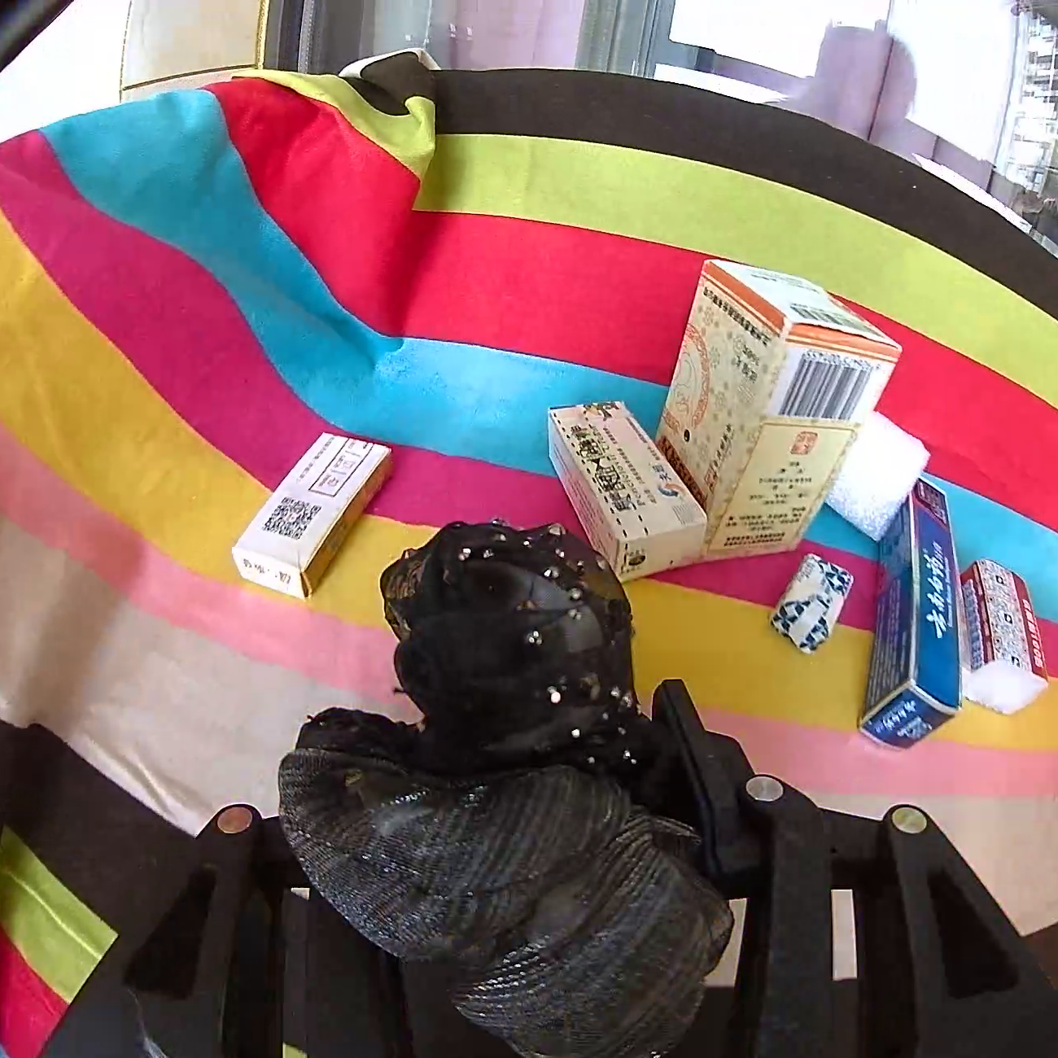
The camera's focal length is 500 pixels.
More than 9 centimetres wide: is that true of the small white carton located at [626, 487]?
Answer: No
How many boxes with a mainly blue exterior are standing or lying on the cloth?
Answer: Just one
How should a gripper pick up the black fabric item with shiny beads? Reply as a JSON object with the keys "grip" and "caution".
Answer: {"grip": "Close gently on a gathered fold of the fabric and lift slowly", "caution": "Avoid snagging the thin fabric or pulling on the beads"}
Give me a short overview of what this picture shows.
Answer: A black gripper reaches over a surface covered with a cloth in bright stripes, with a dark, beaded piece of fabric right in front of it. Several printed cartons and a few small white or patterned items are spread out beyond it, mostly towards the right. Window-like glass and pale purple material can be seen at the top.
